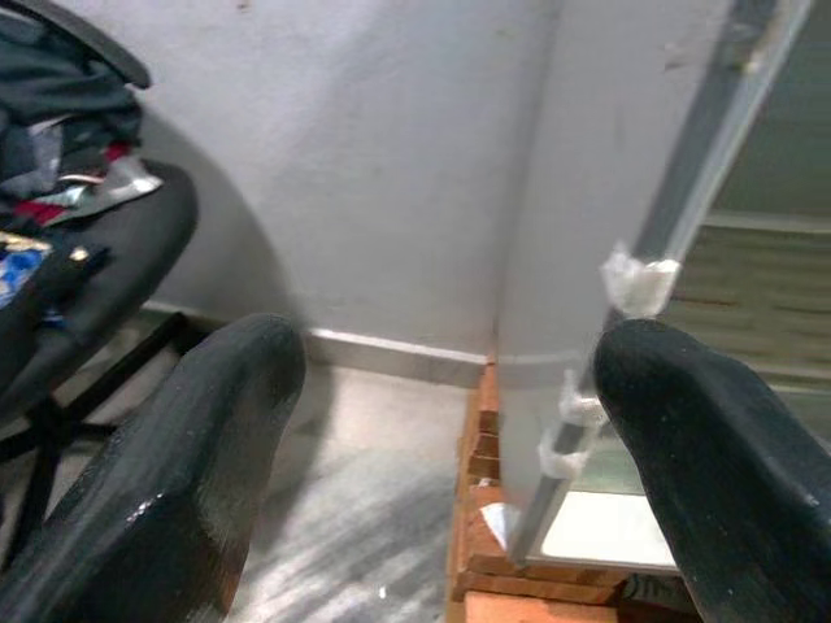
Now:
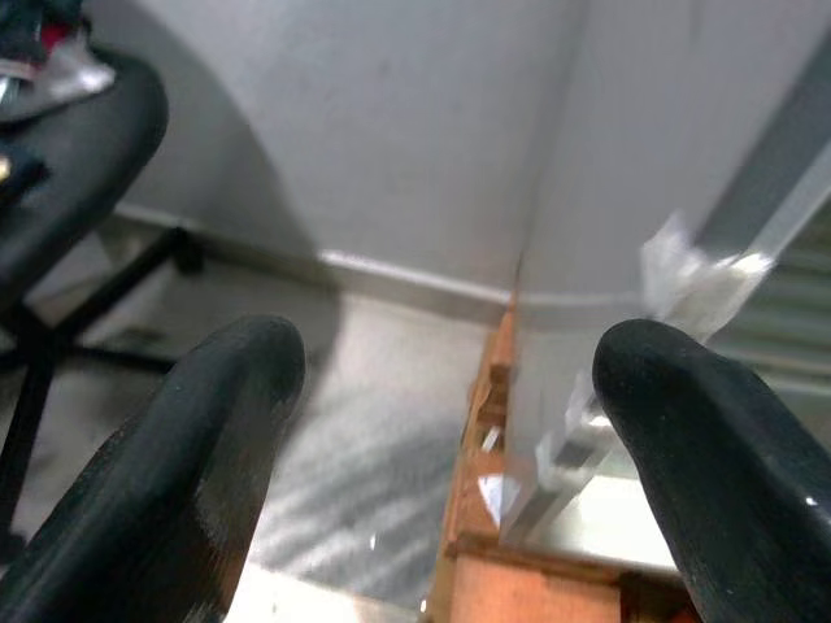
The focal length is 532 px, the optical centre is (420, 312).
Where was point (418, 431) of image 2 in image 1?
[415, 486]
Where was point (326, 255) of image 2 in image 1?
[320, 332]
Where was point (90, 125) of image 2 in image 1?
[142, 219]
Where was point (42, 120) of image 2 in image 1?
[104, 215]
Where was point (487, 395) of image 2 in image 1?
[476, 443]
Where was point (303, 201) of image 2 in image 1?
[300, 283]
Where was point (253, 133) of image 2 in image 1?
[259, 226]
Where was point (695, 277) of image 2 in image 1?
[636, 277]
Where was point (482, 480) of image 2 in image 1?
[485, 509]
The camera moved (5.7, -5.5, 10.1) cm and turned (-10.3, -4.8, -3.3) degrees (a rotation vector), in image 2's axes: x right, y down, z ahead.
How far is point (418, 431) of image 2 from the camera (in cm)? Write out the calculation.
Match in image 1: (415, 486)
Lens distortion: small
With the camera's turn undone = (415, 486) rotated by (10.3, 4.8, 3.3) degrees = (452, 386)
Shift in y = 386 − 431 = -45 px
Pixels from centre = 386 − 312 = 74 px
Depth = (focal length × move down − pixels from centre × move ahead) / shift = (532 × (-5.5) − 74 × 10.1) / (-45) = (-2926 − 747.4) / (-45) = -3673.4 / (-45) = 81.6 cm
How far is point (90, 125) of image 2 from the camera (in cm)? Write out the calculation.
Match in image 1: (142, 219)
Lens distortion: small
With the camera's turn undone = (142, 219) rotated by (10.3, 4.8, 3.3) degrees = (193, 107)
Shift in x = 193 − 90 = 103 px
Pixels from centre = 193 − 420 = -227 px
Depth = (focal length × move right − pixels from centre × move ahead) / shift = (532 × 5.7 − (-227) × 10.1) / 103 = (3032.4 − (-2292.7)) / 103 = 5325.1 / 103 = 51.7 cm
